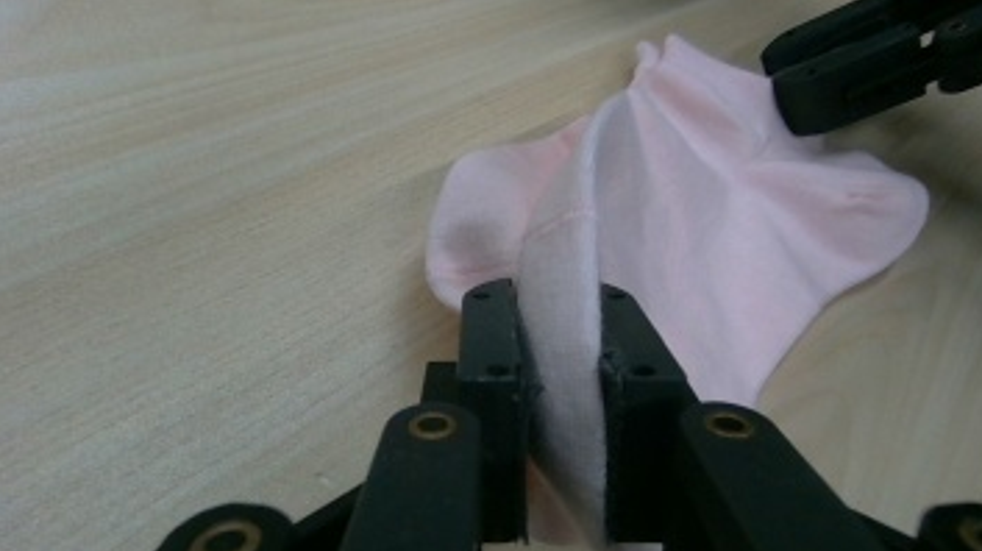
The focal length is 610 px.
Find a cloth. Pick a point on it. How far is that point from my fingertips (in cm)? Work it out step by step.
Where the fingertips would meet: pixel (546, 326), depth ≈ 11.4 cm
Cloth: pixel (688, 207), depth ≈ 17.1 cm
Forward = object depth − fingertip depth = 17.1 − 11.4 = 5.7 cm
Right of the fingertips ≈ 4.5 cm
Down from the fingertips ≈ -3.0 cm
Straight-line distance = √(forward² + right² + down²) = √(5.7² + 4.5² + (-3.0)²) = 7.9 cm
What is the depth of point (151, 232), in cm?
12.4
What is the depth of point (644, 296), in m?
0.144
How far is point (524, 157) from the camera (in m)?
0.162
